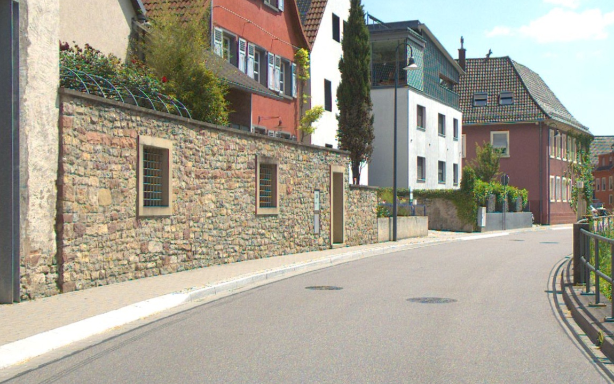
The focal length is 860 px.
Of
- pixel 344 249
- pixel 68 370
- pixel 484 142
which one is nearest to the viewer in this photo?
pixel 68 370

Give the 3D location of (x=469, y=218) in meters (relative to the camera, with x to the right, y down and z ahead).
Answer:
(8.46, 1.30, 44.66)

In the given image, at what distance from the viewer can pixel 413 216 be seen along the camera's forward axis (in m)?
36.2

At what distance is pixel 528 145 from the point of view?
62326 mm

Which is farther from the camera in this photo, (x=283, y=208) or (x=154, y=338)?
(x=283, y=208)

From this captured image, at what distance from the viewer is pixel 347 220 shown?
27.4 meters

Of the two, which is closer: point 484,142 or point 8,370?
point 8,370

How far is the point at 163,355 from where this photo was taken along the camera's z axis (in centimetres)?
873

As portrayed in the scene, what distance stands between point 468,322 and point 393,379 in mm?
4268

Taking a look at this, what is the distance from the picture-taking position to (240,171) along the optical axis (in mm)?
20373

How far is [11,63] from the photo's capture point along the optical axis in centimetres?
1208

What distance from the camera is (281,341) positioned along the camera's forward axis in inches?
383

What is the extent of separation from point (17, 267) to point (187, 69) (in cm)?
786

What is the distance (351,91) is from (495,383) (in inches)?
901

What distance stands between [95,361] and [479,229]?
3821 centimetres

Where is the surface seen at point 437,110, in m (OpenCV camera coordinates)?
(8.07, -4.81, 53.14)

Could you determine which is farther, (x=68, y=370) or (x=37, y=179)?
(x=37, y=179)

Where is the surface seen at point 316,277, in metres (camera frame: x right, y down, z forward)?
(0.20, 1.72, 18.14)

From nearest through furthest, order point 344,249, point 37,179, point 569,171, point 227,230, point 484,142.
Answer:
point 37,179 → point 227,230 → point 344,249 → point 484,142 → point 569,171

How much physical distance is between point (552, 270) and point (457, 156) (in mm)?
37685

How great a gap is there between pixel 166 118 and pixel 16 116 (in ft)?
15.2

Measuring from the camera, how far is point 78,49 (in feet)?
61.7

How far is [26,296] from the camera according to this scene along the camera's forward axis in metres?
12.4
